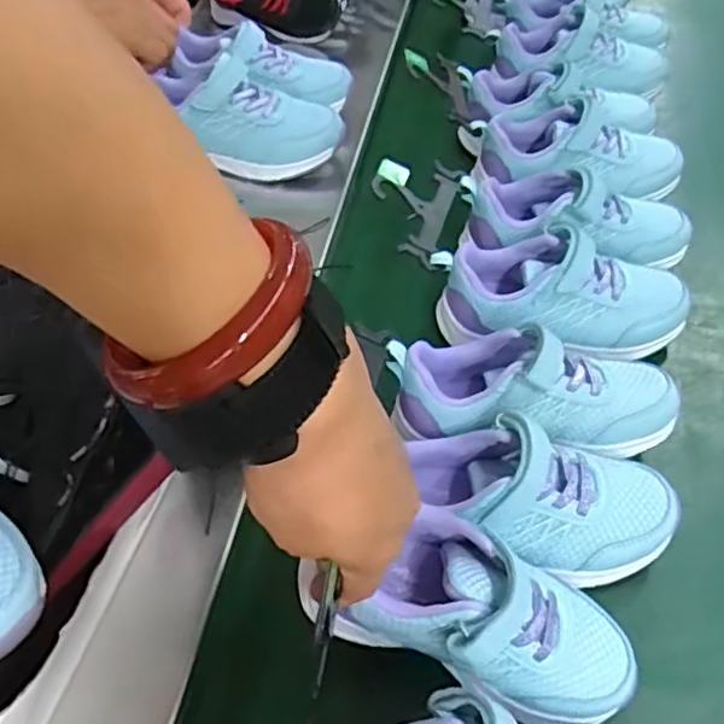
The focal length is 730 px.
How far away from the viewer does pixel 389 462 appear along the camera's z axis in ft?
0.87

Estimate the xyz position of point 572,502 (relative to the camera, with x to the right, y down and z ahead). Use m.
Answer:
(0.117, 0.078, 0.405)

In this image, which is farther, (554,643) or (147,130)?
(554,643)

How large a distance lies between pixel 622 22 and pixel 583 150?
0.871 ft

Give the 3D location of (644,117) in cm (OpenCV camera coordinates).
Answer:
(26.7, -23.0, 68.7)

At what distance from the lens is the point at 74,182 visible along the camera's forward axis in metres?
0.17

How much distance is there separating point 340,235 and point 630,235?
23.2 centimetres

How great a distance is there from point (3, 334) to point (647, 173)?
0.51m

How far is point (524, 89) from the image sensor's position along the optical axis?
0.67 metres

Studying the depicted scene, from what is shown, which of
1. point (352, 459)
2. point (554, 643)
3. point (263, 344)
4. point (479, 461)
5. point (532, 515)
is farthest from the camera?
point (479, 461)

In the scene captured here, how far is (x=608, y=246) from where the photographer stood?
21.87 inches

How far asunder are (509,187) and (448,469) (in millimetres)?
257

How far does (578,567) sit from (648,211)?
30.0 centimetres

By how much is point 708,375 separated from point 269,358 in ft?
1.39

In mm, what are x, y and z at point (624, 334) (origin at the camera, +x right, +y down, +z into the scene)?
(186, -19, 515)

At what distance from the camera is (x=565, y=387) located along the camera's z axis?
44.0 centimetres

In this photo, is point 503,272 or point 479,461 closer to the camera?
point 479,461

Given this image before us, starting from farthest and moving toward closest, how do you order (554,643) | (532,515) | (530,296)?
(530,296)
(532,515)
(554,643)

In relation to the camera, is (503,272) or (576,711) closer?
(576,711)

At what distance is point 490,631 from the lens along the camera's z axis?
1.050 feet

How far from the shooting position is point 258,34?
640mm

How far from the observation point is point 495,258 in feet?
1.76

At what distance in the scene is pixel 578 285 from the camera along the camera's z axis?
1.651 feet
